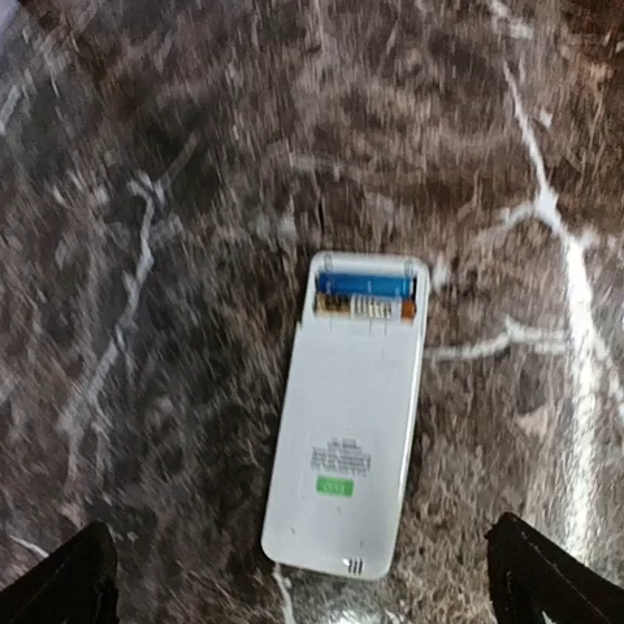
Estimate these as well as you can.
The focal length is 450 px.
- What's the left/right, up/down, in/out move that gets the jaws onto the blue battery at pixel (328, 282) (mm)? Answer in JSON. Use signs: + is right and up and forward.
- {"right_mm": 12, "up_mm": 20, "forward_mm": 123}
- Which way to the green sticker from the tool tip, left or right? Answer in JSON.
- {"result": "right"}
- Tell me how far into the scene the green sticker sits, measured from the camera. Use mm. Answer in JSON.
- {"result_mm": 168}
